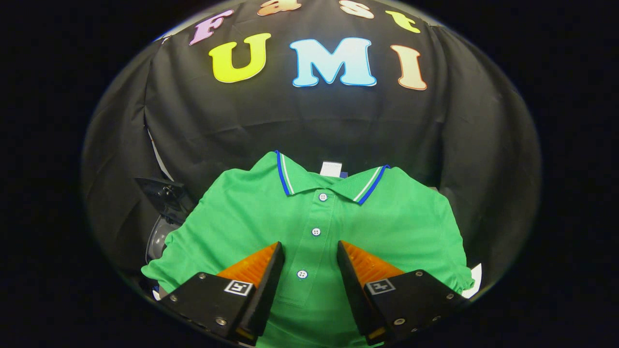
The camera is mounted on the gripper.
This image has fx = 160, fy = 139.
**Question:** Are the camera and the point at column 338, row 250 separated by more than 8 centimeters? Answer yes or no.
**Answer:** yes

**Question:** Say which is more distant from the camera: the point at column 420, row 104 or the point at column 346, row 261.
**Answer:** the point at column 420, row 104

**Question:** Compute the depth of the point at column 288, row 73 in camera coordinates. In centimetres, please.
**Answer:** 52.9 centimeters

